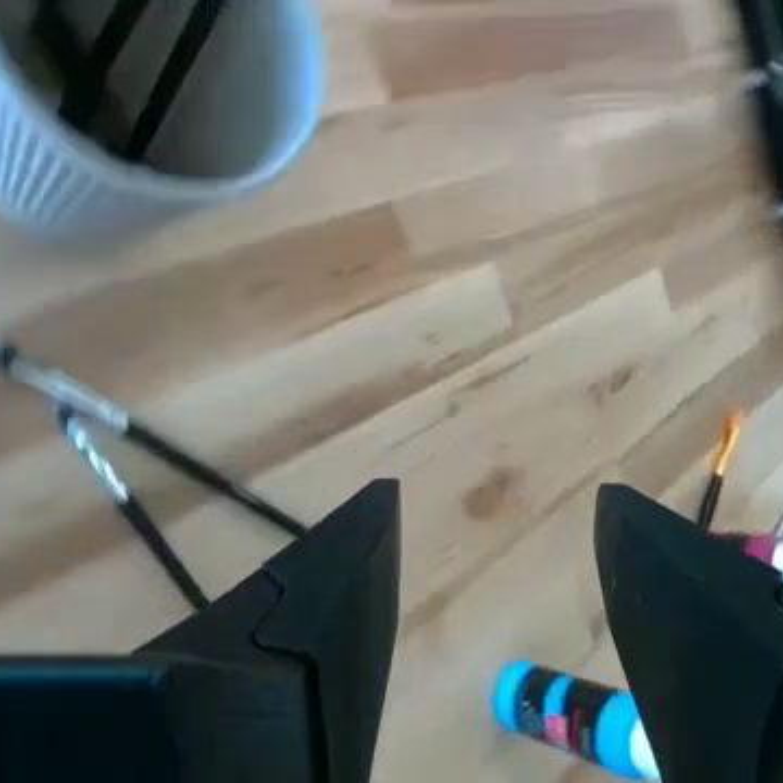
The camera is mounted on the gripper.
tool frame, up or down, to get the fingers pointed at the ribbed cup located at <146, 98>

Up

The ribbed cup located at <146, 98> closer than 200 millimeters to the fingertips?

Yes

